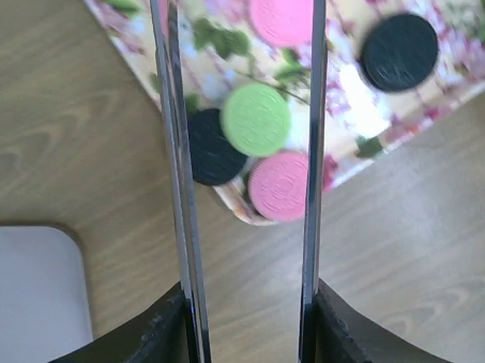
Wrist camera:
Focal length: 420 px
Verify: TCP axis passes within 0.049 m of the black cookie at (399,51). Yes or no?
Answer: No
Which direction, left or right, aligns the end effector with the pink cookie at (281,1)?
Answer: Right, as far as I can tell.
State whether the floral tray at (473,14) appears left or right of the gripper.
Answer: The answer is right.
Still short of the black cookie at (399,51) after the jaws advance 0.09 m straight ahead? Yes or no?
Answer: Yes
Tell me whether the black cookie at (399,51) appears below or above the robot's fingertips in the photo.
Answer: The black cookie at (399,51) appears above the robot's fingertips in the photo.
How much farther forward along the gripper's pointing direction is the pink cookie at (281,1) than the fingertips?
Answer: I'd say 0.184 m.
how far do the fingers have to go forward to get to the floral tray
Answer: 0.195 m along the approach axis.
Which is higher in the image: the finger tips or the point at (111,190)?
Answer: The point at (111,190) is higher in the image.
